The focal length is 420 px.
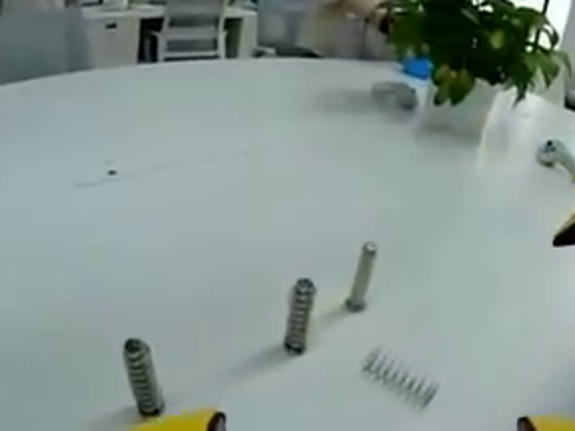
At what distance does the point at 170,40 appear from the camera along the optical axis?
2.753 metres

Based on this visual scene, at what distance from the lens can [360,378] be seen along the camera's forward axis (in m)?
0.263

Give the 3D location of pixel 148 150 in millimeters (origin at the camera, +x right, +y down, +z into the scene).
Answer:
(-190, -86, 546)

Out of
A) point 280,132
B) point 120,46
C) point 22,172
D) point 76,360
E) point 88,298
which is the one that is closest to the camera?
point 76,360

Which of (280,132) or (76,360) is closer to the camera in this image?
(76,360)

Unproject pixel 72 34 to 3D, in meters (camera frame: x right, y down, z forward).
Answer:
(-0.643, -0.506, 1.027)

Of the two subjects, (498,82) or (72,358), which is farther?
(498,82)

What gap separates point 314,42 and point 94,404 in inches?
62.92

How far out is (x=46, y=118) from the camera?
62.4cm

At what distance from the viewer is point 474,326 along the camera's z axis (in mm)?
314

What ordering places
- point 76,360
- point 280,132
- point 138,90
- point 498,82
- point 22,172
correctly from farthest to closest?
1. point 138,90
2. point 498,82
3. point 280,132
4. point 22,172
5. point 76,360

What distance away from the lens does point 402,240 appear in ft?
1.374

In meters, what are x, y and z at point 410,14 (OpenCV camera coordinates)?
(0.225, -0.400, 0.742)

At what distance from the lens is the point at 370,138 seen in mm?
693

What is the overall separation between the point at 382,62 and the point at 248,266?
1399mm

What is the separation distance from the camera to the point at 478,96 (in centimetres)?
74.1

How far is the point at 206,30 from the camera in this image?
283.3 cm

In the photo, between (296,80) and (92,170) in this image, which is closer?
(92,170)

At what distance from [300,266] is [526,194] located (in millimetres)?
421

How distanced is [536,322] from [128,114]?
0.653 metres

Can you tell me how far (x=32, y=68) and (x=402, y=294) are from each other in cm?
110.1

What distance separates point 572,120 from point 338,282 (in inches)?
57.36

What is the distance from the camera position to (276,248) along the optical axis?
38.5cm
